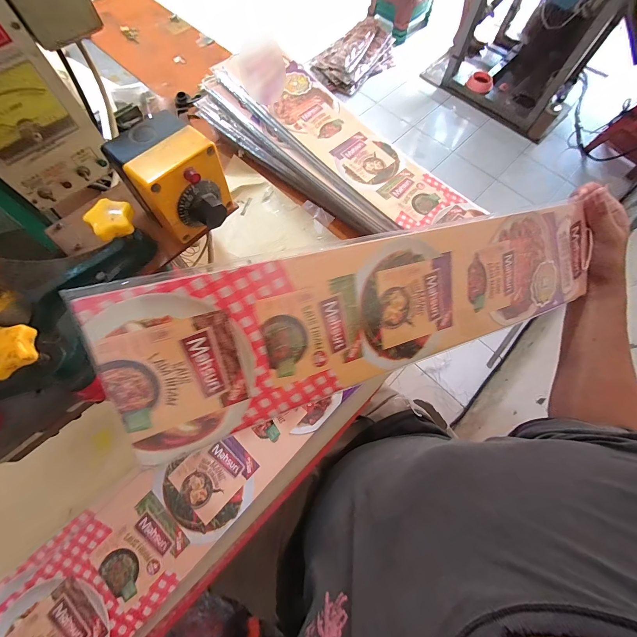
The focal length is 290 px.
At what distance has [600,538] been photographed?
16.6cm

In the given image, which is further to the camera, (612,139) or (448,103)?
(448,103)

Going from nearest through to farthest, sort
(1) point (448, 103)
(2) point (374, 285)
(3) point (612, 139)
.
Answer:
(2) point (374, 285) < (3) point (612, 139) < (1) point (448, 103)

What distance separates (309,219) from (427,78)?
2449 millimetres

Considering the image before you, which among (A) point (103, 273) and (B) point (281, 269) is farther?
(A) point (103, 273)

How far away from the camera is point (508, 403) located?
1.001 metres

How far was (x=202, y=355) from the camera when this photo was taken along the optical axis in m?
0.206

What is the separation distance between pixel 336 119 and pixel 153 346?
518 mm

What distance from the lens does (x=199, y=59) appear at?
69.9 centimetres

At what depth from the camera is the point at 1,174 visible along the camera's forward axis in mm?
365

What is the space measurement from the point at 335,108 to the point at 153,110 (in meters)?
0.401

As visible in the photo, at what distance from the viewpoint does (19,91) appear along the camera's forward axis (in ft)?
1.057

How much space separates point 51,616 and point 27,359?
0.330m

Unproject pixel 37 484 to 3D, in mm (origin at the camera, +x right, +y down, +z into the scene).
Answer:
(-402, 238, 413)

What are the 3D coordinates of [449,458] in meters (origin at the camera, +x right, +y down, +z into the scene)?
(0.126, 0.134, 0.277)

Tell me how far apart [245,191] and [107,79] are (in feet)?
1.616

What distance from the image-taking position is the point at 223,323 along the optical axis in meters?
0.208

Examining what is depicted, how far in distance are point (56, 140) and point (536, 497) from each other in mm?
631

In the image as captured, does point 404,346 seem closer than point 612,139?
Yes

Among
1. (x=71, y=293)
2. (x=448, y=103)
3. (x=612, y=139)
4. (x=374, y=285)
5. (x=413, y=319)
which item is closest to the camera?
(x=71, y=293)

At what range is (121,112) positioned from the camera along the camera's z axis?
60.2 centimetres

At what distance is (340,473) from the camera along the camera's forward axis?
1.446 ft

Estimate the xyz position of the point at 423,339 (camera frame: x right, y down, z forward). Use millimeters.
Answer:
(105, 21, 290)
